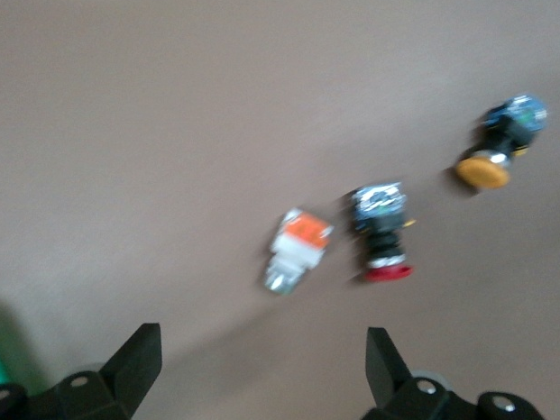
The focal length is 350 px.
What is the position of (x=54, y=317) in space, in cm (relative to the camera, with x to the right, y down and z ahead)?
(-18.5, 8.8, 28.5)

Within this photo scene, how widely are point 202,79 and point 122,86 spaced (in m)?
0.066

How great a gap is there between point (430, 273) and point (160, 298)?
9.28 inches

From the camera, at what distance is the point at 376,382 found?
131 mm

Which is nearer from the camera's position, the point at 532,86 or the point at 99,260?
the point at 99,260

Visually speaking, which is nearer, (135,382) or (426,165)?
(135,382)

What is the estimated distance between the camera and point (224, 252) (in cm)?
29.6

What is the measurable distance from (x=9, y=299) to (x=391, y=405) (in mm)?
313

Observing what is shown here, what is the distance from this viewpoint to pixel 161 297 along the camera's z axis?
29.2 cm

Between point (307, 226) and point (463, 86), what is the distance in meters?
0.194

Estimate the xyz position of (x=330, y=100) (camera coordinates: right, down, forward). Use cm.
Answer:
(4.4, -9.5, 30.2)

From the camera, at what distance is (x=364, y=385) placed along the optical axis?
1.001 ft

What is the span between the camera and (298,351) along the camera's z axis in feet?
0.986

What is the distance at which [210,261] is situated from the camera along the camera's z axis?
0.968 feet

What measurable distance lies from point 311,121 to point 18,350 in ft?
1.004

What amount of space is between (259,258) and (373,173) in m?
0.124

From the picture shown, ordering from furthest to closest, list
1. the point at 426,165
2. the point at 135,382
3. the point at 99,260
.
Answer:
the point at 426,165, the point at 99,260, the point at 135,382

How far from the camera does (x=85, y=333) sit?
11.30 inches

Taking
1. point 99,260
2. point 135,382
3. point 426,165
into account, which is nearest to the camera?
point 135,382

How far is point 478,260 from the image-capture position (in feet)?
1.025

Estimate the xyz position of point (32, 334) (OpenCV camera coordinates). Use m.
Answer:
(-0.201, 0.102, 0.284)

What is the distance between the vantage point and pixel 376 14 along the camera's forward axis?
305 millimetres
